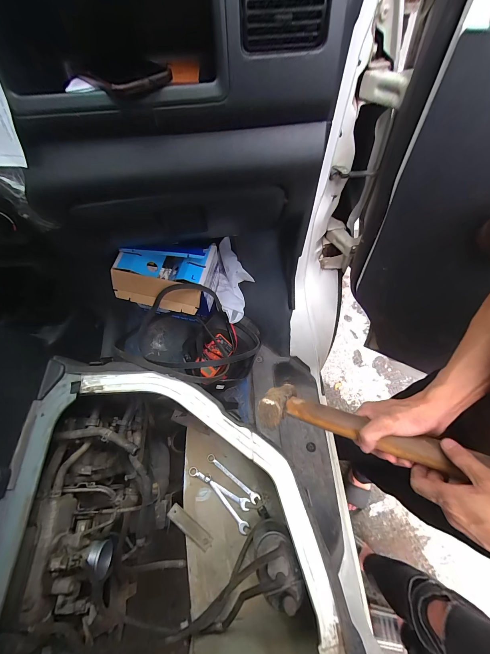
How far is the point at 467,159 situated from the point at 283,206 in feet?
0.917

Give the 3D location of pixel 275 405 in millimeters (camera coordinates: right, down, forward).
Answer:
(48, 124, 407)

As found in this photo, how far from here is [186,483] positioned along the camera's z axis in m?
0.668

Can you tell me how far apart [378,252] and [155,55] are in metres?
0.518

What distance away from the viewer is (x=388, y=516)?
1.079 m

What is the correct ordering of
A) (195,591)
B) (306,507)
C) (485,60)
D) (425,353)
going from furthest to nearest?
(425,353) > (195,591) > (306,507) > (485,60)

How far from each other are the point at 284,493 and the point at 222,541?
0.919 ft

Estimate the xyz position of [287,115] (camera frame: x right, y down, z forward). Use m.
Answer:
(0.060, -0.295, 0.366)

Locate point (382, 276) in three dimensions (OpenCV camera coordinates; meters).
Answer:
(0.316, -0.115, 0.601)

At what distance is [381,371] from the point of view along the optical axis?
4.534ft

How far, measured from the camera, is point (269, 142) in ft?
1.292

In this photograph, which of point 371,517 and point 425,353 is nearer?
point 425,353

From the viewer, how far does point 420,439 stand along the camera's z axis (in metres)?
0.361

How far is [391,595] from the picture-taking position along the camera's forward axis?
0.806 meters

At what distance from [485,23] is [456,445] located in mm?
491

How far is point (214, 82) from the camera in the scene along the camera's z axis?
32.4cm

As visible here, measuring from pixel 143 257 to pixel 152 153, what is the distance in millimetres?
350

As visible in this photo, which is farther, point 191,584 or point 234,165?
point 191,584

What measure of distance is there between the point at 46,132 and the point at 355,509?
1455 mm

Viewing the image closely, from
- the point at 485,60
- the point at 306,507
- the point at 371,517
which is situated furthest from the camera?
the point at 371,517

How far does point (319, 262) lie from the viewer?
2.467 feet

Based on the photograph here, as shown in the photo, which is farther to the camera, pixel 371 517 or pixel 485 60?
pixel 371 517

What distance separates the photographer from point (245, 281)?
32.15 inches
